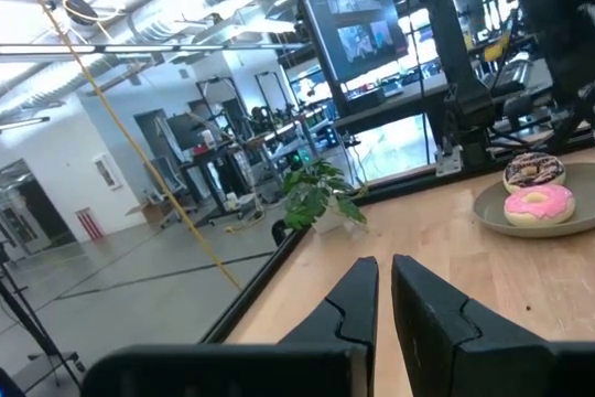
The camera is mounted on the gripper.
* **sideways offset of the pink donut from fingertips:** Right 22 cm
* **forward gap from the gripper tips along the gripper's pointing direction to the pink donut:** 31 cm
